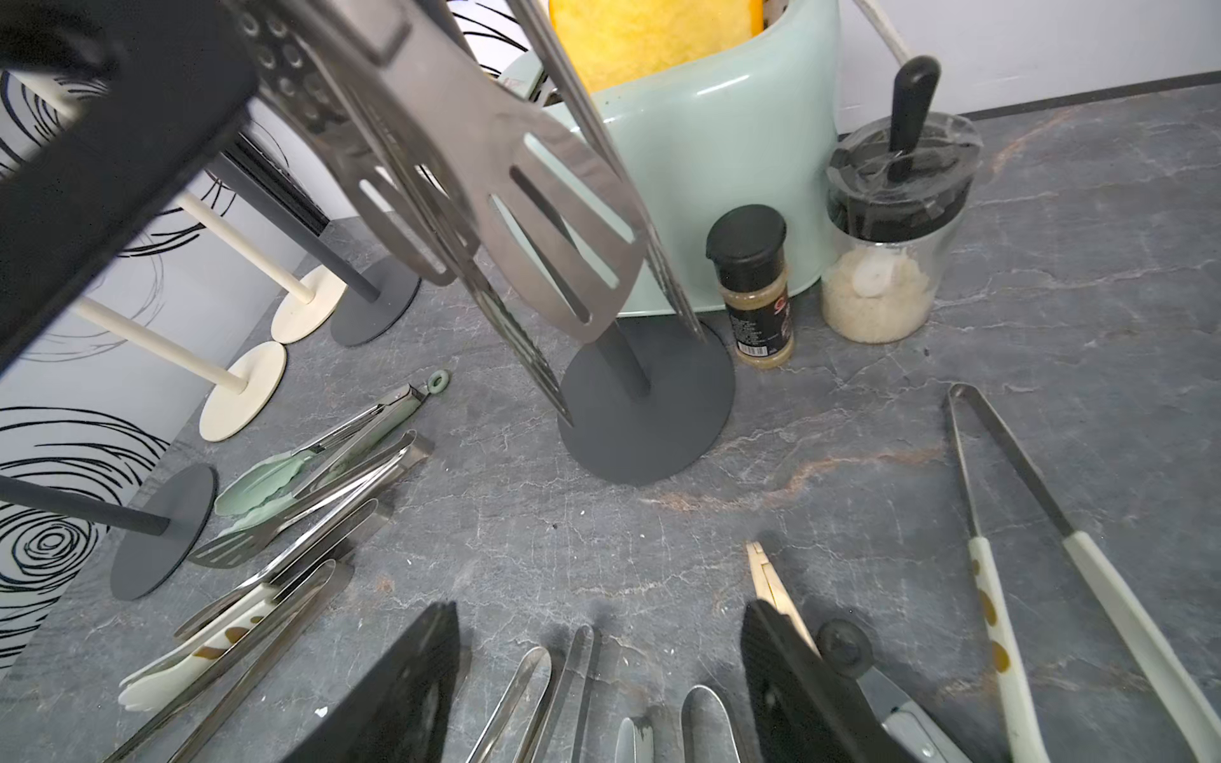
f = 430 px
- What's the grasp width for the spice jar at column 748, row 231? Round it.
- 0.04 m or so.
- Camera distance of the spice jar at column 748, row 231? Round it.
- That's 0.23 m.
